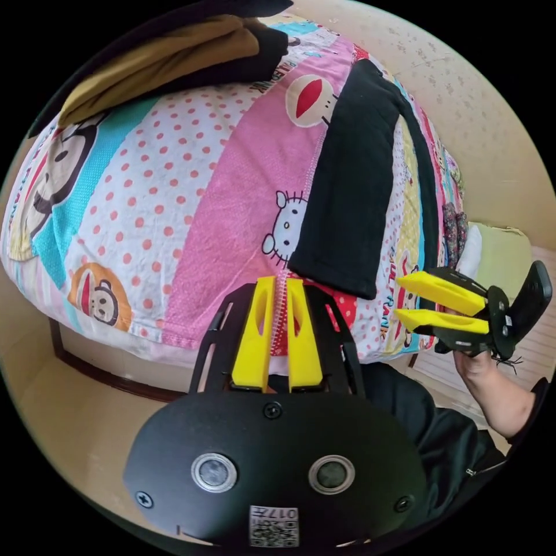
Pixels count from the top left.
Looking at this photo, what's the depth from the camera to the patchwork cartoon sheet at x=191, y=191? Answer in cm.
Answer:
Around 26.3 cm.
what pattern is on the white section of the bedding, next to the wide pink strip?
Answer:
it's covered in pinkish-orange polka dots.
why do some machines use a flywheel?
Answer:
a flywheel stores rotational energy and helps keep the machine's speed steady.
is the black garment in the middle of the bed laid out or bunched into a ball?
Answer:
it's laid out fairly flat on the bed.
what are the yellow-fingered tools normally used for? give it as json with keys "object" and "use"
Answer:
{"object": "gripper", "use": "grasping and picking things up"}
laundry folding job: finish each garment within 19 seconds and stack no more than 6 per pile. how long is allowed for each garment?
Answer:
each garment has to be finished within 19 seconds.
